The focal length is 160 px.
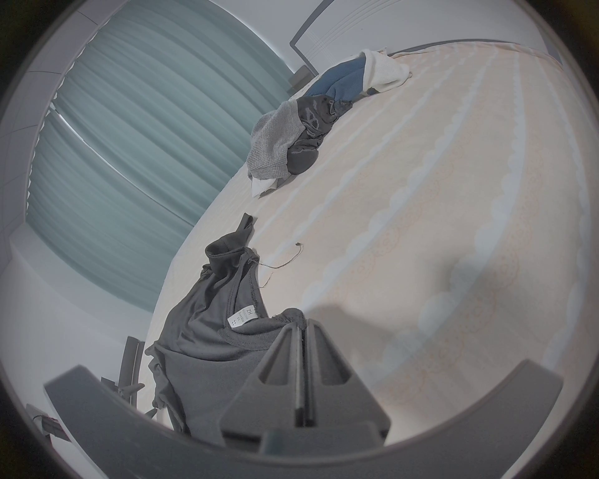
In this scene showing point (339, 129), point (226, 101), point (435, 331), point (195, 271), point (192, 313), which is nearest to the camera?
point (435, 331)

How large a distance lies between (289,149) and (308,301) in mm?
251

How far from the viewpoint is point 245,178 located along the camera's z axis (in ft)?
2.131

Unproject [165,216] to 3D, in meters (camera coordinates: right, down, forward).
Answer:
(-1.275, -0.224, 1.264)

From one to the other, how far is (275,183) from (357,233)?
21.7 centimetres

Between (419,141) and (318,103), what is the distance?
11.37 inches

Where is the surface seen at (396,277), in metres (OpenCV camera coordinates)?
(0.064, 0.025, 0.095)

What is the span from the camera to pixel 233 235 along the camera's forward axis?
24.8cm

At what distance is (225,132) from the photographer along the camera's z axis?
3.732ft

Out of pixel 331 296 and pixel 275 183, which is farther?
pixel 275 183

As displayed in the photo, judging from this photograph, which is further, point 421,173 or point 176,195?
point 176,195

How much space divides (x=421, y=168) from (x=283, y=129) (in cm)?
26.0

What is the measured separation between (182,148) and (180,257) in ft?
3.075

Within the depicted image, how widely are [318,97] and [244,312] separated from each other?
45.8 cm

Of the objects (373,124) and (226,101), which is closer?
(373,124)

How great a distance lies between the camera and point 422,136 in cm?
13.5

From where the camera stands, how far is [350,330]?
0.096m

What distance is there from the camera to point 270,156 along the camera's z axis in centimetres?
25.6

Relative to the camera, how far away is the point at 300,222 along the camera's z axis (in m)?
0.198

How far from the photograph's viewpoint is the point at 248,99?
1082 millimetres

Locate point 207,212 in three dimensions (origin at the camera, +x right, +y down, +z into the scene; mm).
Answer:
(-583, -172, 943)

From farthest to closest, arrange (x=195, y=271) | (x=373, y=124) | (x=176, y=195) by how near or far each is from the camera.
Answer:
(x=176, y=195), (x=195, y=271), (x=373, y=124)

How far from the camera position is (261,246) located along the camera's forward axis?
0.230 m
